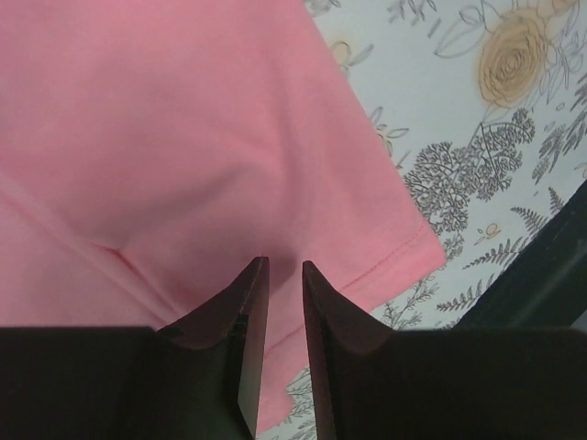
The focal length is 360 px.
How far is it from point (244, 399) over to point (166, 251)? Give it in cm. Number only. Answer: 8.5
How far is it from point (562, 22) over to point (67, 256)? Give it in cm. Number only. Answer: 23.4
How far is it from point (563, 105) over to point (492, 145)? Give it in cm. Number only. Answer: 4.7
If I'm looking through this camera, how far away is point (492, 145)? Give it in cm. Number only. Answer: 18.0
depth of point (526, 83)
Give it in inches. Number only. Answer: 6.8
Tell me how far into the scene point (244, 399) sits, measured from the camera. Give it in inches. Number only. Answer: 2.8
